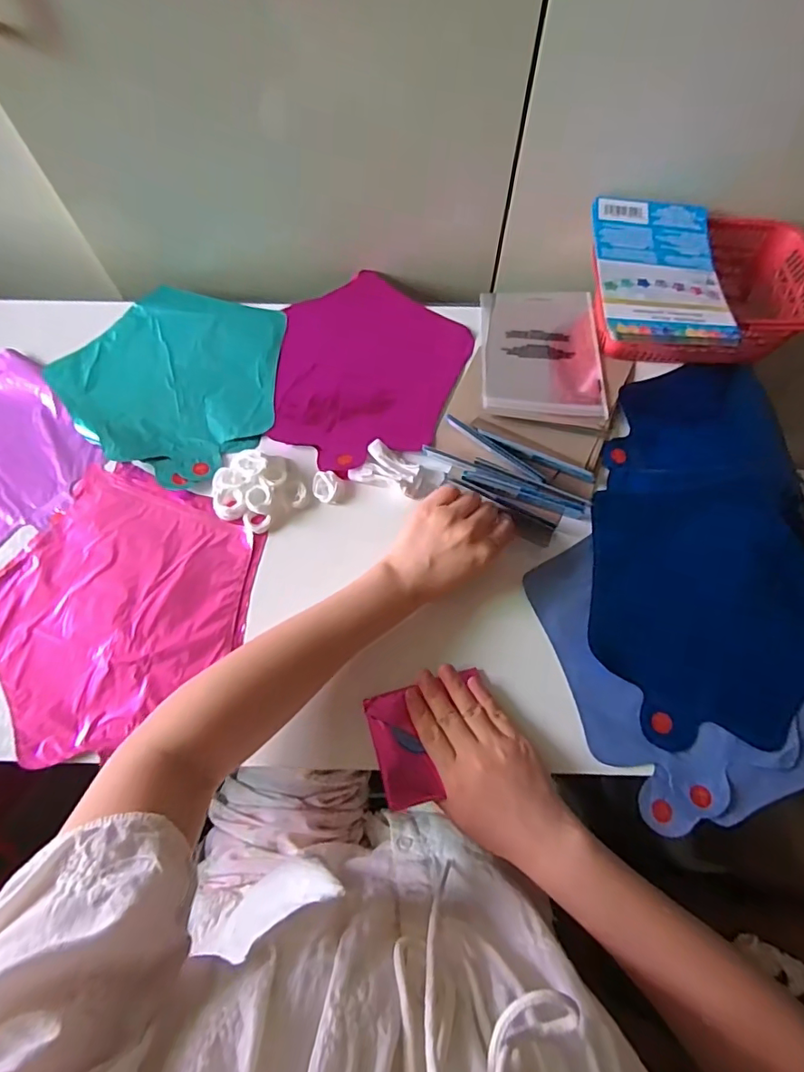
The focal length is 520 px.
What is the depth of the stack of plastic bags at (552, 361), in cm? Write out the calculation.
Opposite edges: (546, 293), (546, 422)
Real size ≈ 14.0 cm
Size in the image = 422 - 293 = 129 px
Depth = focal length * real size / size in the image = 520 * 14.0 / 129 = 56.4 cm
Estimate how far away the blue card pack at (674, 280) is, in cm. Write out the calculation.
Opposite edges: (665, 203), (665, 343)
Real size ≈ 13.2 cm
Size in the image = 343 - 203 = 140 px
Depth = focal length * real size / size in the image = 520 * 13.2 / 140 = 49.0 cm
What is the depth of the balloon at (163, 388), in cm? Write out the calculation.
Opposite edges: (43, 376), (276, 376)
Real size ≈ 24.3 cm
Size in the image = 276 - 43 = 233 px
Depth = focal length * real size / size in the image = 520 * 24.3 / 233 = 54.2 cm
